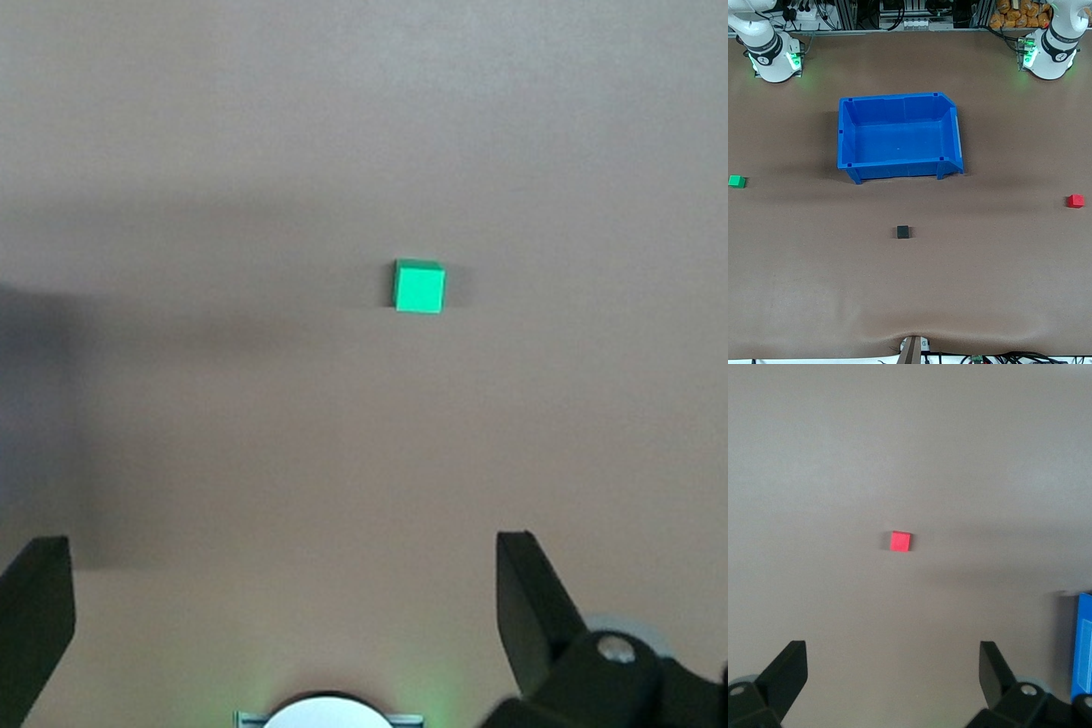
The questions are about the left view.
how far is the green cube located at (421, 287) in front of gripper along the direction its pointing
~40.3 centimeters.
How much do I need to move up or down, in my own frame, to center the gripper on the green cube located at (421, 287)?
1.0 centimeters up.
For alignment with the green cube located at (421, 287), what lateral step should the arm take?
8.3 centimeters to the right.
